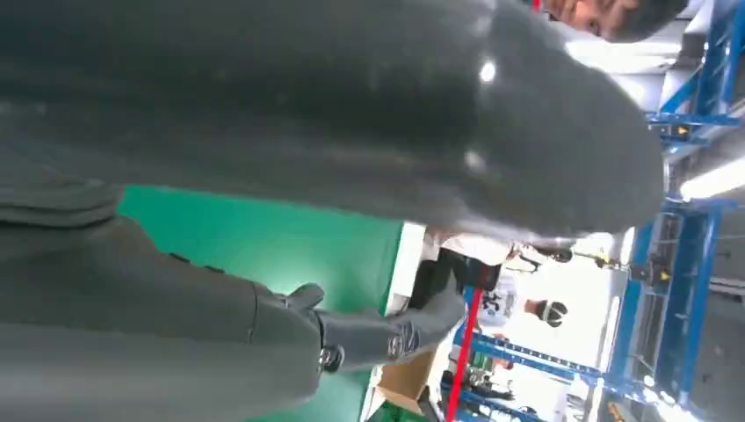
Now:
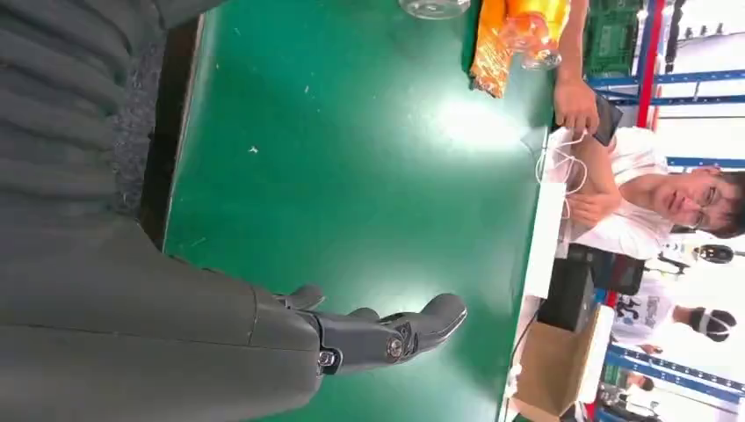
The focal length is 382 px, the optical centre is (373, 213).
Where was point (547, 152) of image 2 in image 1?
hidden
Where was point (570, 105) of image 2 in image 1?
hidden
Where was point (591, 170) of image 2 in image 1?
hidden
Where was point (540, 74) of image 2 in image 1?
hidden
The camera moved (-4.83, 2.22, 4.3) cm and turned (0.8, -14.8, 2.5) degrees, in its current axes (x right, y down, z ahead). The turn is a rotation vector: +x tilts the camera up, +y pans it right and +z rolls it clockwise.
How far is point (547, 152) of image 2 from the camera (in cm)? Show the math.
In image 1: hidden, so can't triangulate
Depth ~ 81.1 cm
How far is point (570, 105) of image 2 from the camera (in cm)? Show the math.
In image 1: hidden, so can't triangulate
Depth ~ 78.4 cm
